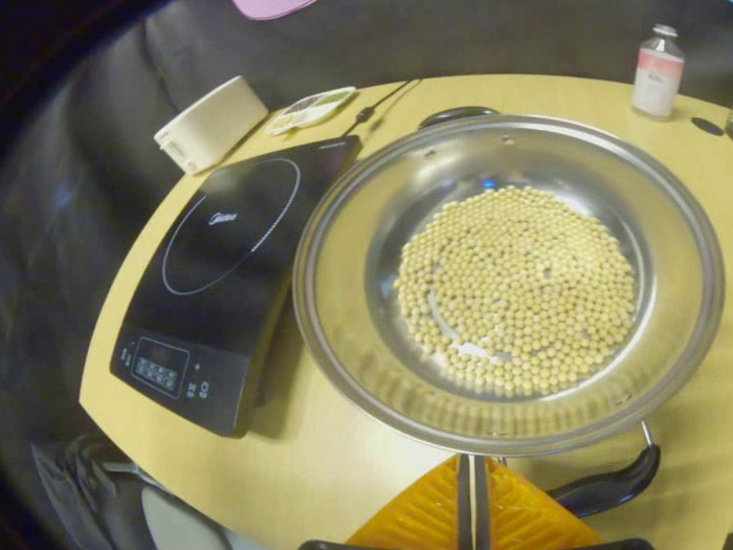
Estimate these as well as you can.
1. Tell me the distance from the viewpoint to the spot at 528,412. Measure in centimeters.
roughly 16.0 centimeters
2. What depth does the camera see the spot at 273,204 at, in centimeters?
roughly 31.7 centimeters
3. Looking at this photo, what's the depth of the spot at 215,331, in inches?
roughly 9.8 inches
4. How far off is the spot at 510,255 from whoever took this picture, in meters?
roughly 0.240 meters
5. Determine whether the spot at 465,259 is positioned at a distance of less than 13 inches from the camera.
yes
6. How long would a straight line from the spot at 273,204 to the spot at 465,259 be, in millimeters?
roughly 192 millimeters
